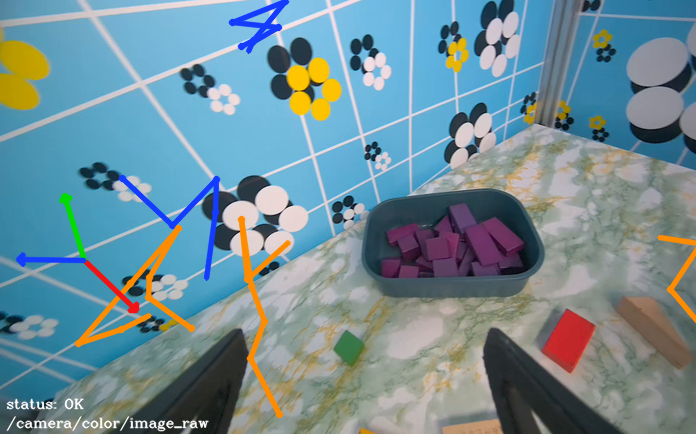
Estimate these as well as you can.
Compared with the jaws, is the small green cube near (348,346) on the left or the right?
From what I can see, left.
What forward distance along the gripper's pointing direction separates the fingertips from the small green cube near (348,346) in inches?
That'd be 5.9 inches.
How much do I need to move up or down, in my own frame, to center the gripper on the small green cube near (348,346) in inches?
Moving 8.8 inches down aligns it.
